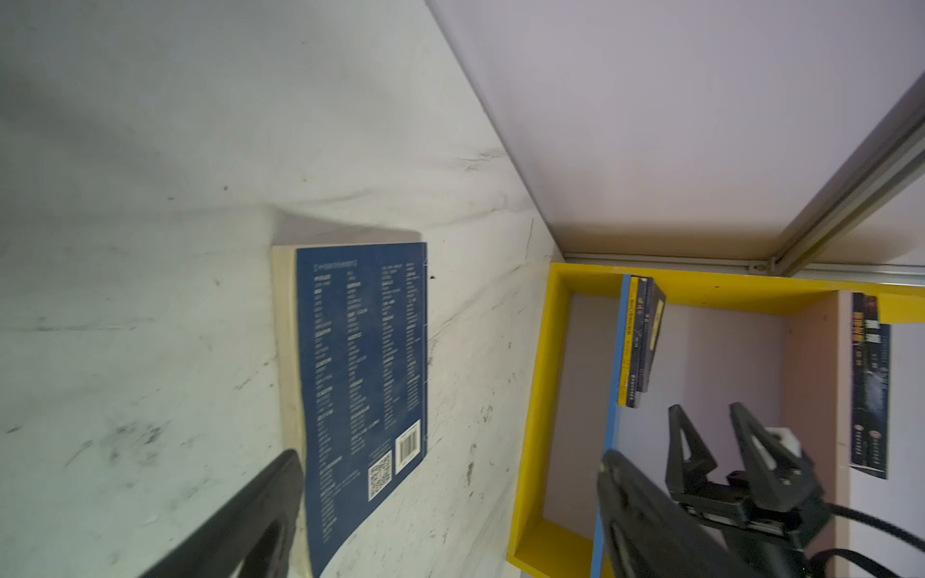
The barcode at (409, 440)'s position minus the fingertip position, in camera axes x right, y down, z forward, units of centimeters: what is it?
(-3.8, 7.3, 18.3)
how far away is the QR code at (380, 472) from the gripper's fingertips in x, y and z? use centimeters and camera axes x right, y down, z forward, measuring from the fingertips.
(-5.5, 8.1, 15.1)
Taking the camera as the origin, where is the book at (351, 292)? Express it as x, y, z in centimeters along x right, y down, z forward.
(-6.4, 0.4, 20.3)
